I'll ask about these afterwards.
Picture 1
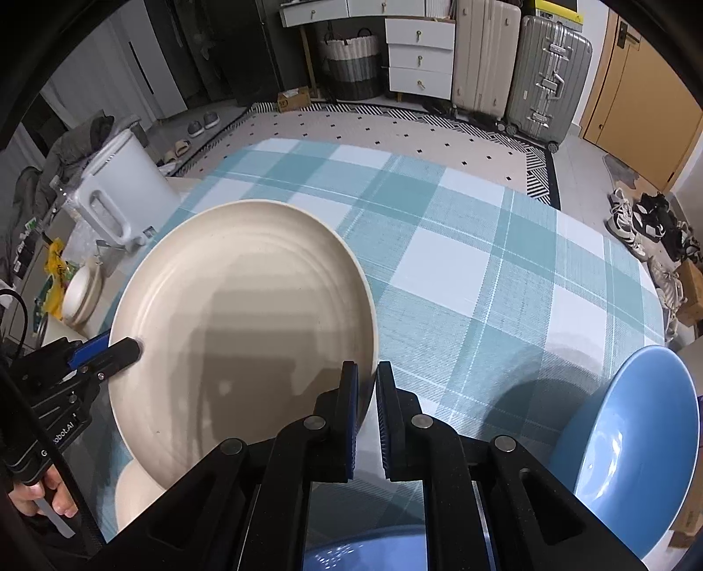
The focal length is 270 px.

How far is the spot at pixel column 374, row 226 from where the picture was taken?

Approximately 27.5 centimeters.

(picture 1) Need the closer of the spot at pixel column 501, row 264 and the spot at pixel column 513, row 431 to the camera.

The spot at pixel column 513, row 431.

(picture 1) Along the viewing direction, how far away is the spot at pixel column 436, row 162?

Approximately 107.5 centimeters.

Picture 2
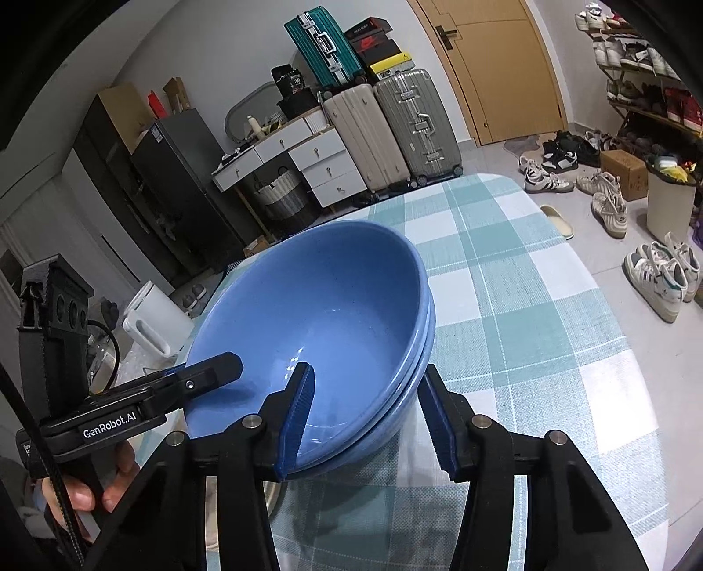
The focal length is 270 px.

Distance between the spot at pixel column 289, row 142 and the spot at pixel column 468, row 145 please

Approximately 151.4 centimeters.

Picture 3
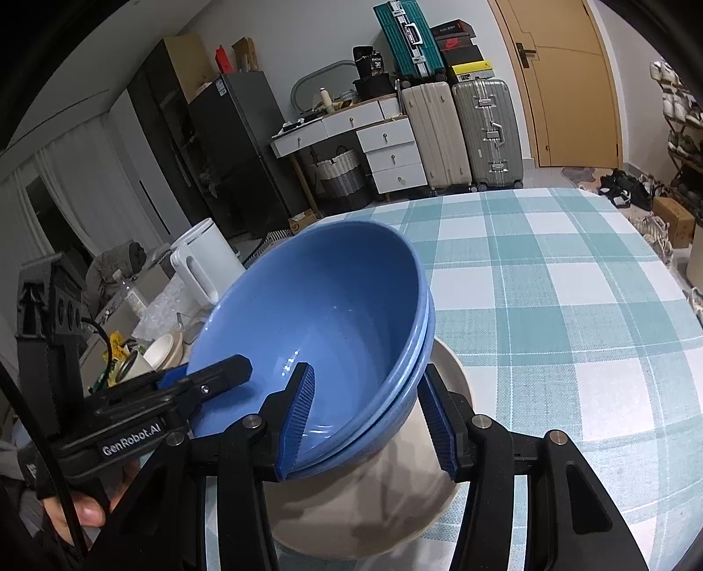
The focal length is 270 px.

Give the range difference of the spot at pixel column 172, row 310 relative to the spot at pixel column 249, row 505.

Approximately 68.5 centimeters.

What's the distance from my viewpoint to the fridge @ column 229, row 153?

Approximately 188.7 centimeters.

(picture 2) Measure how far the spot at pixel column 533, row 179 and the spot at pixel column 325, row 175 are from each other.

Approximately 139.4 centimeters.

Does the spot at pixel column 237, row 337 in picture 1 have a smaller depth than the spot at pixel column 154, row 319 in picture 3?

Yes.

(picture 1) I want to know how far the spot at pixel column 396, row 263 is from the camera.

Approximately 25.5 centimeters.

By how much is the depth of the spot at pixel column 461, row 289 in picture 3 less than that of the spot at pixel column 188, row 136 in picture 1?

121.9 centimeters.

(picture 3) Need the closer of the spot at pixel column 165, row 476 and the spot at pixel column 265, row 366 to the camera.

The spot at pixel column 165, row 476.

